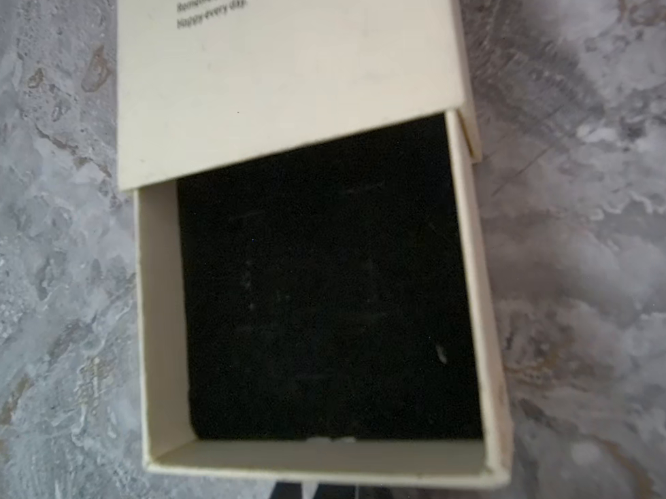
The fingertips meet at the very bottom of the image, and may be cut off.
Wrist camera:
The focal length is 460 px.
Operator: For alignment with the cream cardboard box at <298, 130>, how should the TCP move across and up or down in its own frame (cm)? Reply in plain English.
Robot: Centering the claw on the cream cardboard box at <298, 130> means moving it 0.8 centimeters left and 6.4 centimeters up.
Operator: How far should the end effector advance along its axis to be level with the cream cardboard box at <298, 130> (cm)? Reply in plain English.
Robot: The along-axis distance from the fingertips to the cream cardboard box at <298, 130> works out to 3.1 centimeters.
